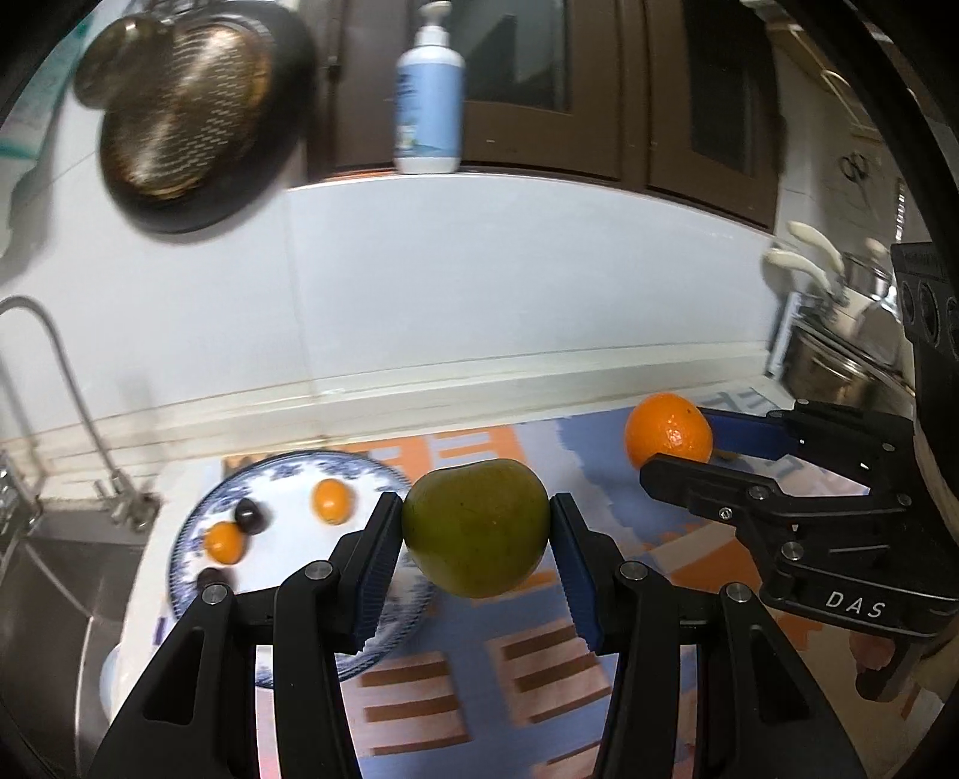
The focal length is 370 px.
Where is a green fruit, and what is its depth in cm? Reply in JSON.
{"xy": [474, 523], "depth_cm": 10.2}
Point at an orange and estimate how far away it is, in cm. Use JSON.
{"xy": [664, 423], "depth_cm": 13.5}
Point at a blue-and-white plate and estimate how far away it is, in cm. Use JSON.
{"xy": [281, 482], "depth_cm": 28.8}
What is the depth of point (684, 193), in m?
0.391
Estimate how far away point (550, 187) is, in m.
0.296
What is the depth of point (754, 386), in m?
0.468
